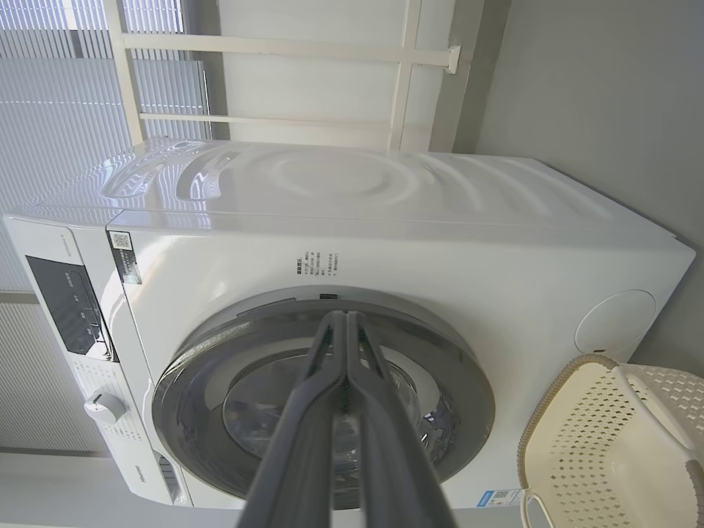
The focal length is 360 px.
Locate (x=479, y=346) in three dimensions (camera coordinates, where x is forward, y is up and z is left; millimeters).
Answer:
(463, -105, -162)

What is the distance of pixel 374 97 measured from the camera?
1056mm

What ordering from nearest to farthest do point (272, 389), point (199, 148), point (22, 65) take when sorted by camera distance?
point (272, 389), point (199, 148), point (22, 65)

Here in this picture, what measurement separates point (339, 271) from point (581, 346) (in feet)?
1.10

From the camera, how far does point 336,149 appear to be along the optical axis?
660mm

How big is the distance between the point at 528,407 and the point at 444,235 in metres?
0.32

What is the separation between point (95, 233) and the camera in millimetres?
354

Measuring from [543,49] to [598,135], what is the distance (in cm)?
28.6

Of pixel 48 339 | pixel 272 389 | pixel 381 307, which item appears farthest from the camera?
pixel 48 339

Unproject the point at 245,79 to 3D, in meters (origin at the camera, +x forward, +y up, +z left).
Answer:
(1.007, 0.529, 0.305)

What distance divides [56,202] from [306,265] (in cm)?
30.3

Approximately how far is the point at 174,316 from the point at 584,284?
0.48m

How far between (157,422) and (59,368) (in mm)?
1330

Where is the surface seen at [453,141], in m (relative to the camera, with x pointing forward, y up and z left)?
(1.020, 0.343, -0.286)

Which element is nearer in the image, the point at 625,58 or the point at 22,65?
the point at 625,58

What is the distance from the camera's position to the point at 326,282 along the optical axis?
0.40 meters

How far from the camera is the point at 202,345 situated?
38.3cm

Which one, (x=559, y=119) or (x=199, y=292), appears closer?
(x=199, y=292)

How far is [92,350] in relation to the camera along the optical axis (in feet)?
1.43

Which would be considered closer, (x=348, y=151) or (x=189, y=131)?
(x=348, y=151)

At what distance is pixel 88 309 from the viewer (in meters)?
0.40

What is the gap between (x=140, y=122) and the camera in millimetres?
962

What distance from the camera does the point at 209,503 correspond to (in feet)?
1.95
